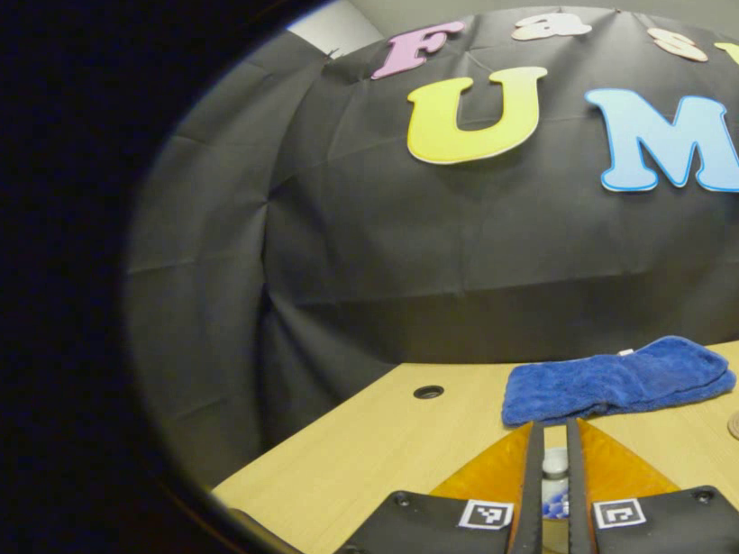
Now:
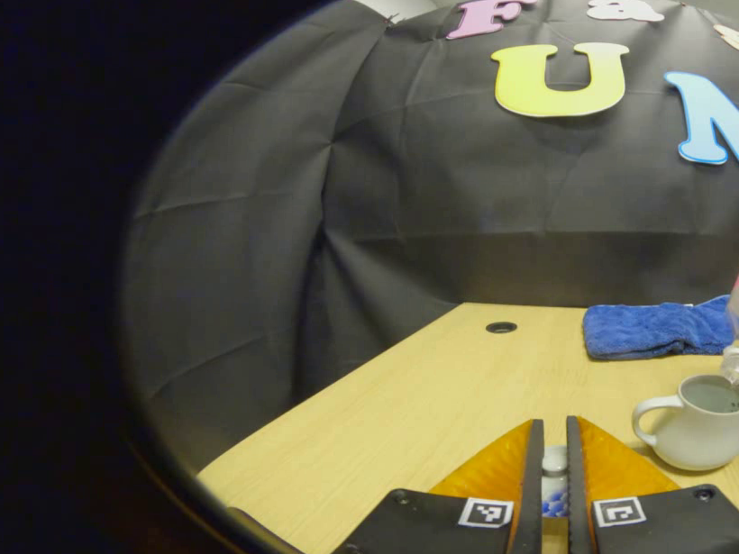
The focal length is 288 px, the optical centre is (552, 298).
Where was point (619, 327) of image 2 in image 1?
[536, 392]
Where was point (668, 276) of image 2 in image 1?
[602, 321]
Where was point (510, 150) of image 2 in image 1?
[423, 204]
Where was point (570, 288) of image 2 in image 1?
[500, 346]
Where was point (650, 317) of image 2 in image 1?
[574, 376]
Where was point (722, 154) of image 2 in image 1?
[651, 178]
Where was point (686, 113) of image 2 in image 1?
[609, 136]
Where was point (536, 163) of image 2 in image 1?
[450, 215]
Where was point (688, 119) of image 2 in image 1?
[611, 143]
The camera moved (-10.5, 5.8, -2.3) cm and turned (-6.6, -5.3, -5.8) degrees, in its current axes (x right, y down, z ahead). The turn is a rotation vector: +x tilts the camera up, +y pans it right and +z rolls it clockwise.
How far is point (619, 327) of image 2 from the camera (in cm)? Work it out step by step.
In image 1: (536, 392)
Lens distortion: too large to triangulate
Depth ≈ 45.0 cm
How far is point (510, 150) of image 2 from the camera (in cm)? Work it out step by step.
In image 1: (423, 204)
Lens distortion: too large to triangulate
Depth ≈ 55.7 cm
